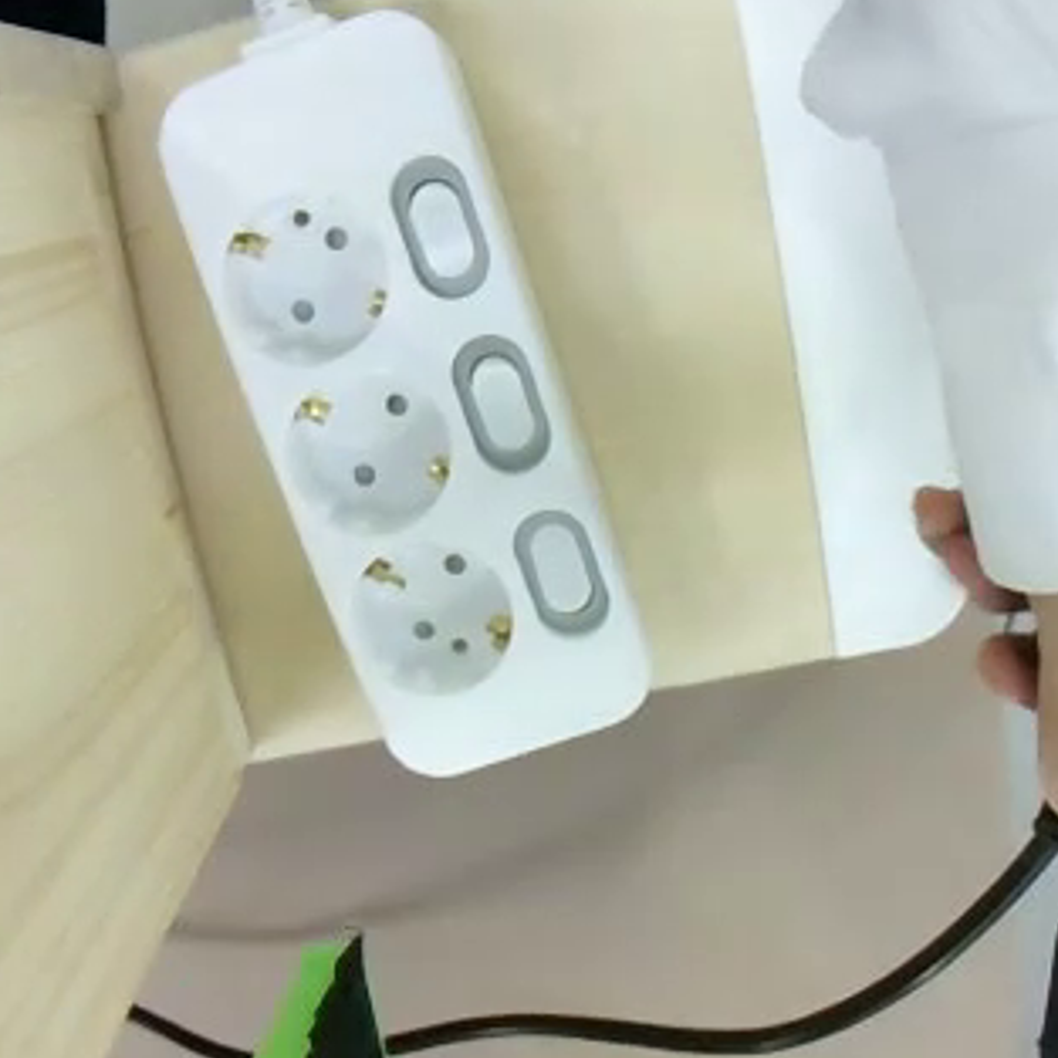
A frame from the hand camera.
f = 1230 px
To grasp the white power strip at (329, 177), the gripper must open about 7.0 cm.
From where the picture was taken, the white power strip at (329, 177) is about 25.2 cm away.
